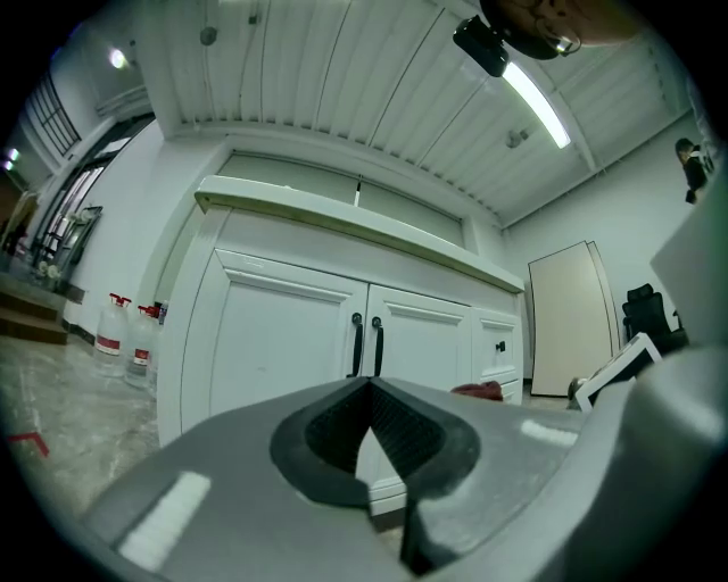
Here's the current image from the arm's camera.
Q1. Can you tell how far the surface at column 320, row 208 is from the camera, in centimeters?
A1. 29.3 cm

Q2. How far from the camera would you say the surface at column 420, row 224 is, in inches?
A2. 83.8 in

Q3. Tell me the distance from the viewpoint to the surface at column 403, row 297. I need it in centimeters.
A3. 34.6 cm

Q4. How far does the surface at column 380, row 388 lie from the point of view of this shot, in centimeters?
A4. 9.5 cm

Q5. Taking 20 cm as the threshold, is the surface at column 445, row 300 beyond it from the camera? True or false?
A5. true

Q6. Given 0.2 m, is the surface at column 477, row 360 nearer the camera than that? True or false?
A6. false

